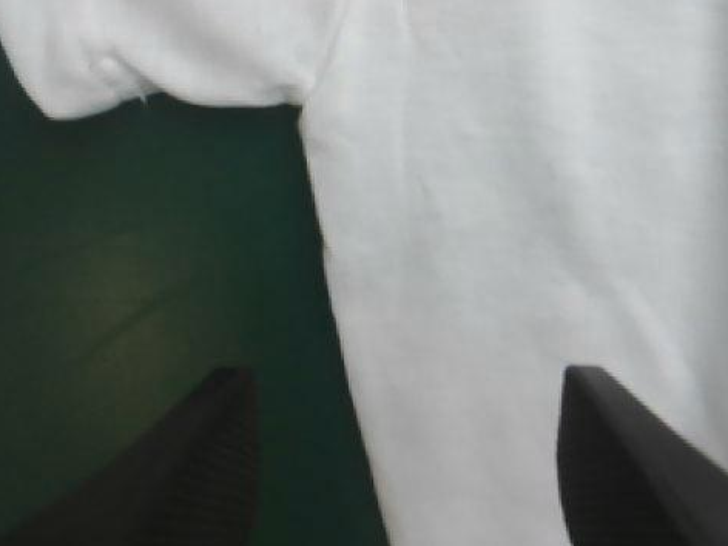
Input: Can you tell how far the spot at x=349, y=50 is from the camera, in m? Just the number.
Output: 0.180
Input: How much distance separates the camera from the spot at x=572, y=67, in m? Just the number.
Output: 0.178
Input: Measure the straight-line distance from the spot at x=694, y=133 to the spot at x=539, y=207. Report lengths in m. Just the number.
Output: 0.041
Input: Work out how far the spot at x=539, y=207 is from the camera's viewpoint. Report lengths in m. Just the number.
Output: 0.185
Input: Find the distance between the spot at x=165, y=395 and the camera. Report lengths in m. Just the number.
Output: 0.202
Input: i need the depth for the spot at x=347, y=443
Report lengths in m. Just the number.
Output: 0.201
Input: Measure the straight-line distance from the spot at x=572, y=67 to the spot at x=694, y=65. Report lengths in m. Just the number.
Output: 0.029
